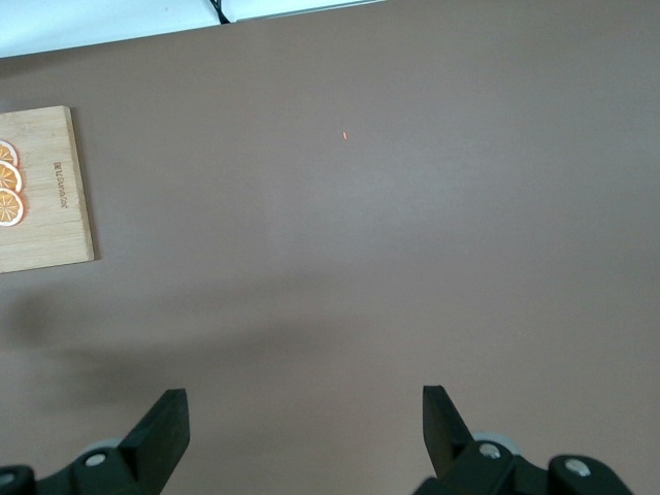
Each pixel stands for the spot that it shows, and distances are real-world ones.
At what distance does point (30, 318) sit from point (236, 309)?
329 mm

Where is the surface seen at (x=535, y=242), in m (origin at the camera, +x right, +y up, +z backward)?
(0.315, 0.010, -0.615)

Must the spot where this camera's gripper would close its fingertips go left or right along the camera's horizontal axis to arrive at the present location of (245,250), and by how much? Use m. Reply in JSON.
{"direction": "left", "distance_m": 0.123}

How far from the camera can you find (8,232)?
0.604 m

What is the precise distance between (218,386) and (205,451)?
0.359 ft

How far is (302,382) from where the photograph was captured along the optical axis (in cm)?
62.9

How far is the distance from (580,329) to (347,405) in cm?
38.6

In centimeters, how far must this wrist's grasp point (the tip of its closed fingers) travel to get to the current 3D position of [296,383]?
49.2

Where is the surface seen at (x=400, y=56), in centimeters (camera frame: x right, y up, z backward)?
(10.3, 29.3, -60.2)

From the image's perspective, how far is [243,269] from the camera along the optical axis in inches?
24.43

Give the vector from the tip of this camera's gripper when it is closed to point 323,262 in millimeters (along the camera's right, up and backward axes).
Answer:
(-4, 39, -455)

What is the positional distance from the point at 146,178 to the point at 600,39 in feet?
2.374

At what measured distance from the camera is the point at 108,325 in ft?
2.055

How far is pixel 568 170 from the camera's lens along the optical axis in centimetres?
60.9

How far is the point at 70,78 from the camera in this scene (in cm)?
60.8

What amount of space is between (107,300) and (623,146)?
2.741ft

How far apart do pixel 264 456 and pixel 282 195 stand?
0.416 m

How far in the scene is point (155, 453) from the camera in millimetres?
122

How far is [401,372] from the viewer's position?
62.7 cm

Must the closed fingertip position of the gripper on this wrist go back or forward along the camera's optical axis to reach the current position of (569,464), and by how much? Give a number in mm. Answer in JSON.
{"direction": "back", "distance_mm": 67}

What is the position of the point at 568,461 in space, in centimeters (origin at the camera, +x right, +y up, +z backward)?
(5.9, -5.3, -9.8)

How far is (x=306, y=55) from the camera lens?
60.3cm
